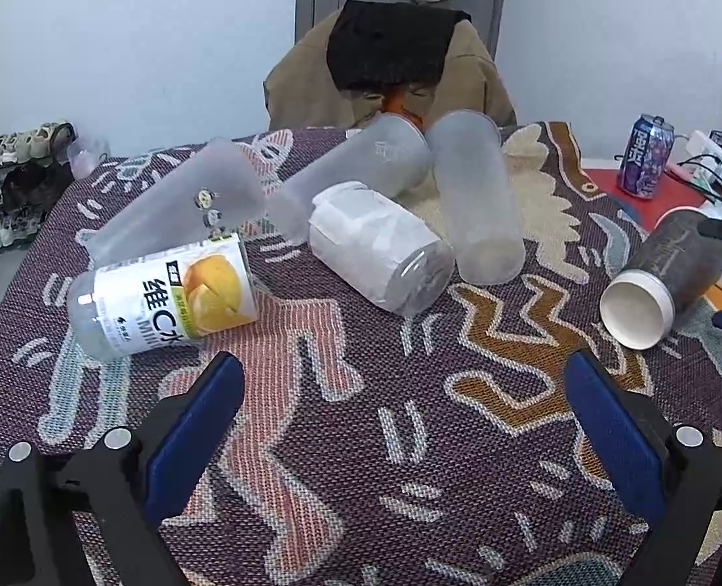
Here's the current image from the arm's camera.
distance camera the dark grey paper cup at <660, 274>
Answer in mm.
237
How far away does the spot at <553, 304> sit from the point where this was shot (mm)?
309
Depth of the patterned tabletop at <336, 443> from the viewer (mm)?
227
Does the spot at <614, 136> or the spot at <240, 36> sit farther from the camera?
spot at <240, 36>
